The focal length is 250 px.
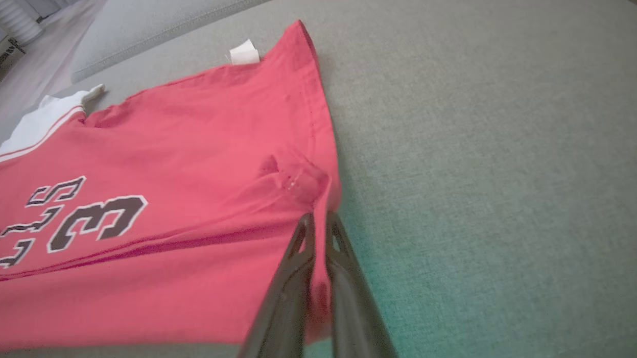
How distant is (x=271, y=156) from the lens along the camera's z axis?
0.166m

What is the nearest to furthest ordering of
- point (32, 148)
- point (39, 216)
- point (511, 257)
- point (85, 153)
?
point (511, 257) < point (39, 216) < point (85, 153) < point (32, 148)

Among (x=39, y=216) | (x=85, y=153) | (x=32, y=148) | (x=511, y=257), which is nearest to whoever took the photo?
(x=511, y=257)

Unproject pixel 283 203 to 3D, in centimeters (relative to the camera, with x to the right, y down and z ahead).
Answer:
(-2.0, 1.4, 14.1)

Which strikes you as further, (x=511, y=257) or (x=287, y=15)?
(x=287, y=15)

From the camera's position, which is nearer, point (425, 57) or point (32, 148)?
point (425, 57)

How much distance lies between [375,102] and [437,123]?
48mm

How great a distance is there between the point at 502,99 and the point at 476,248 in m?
0.110

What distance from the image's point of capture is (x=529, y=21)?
21.9 centimetres

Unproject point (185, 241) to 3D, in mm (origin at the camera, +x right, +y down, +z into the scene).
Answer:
(-81, 38, 148)

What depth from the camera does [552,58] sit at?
190 mm

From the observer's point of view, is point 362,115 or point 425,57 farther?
point 425,57

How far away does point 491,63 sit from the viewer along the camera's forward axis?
19.7cm

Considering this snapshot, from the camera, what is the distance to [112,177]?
0.646 ft

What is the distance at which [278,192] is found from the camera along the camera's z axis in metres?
0.144

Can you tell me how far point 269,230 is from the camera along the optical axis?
0.140m

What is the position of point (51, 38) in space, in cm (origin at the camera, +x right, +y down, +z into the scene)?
(-234.4, -124.5, 214.4)

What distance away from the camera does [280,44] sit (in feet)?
0.763

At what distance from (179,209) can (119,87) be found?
0.243 metres

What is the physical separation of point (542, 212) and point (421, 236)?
0.067 meters

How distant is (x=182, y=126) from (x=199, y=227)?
10.8 cm

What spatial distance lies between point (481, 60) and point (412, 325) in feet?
0.658

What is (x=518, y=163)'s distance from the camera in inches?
5.98
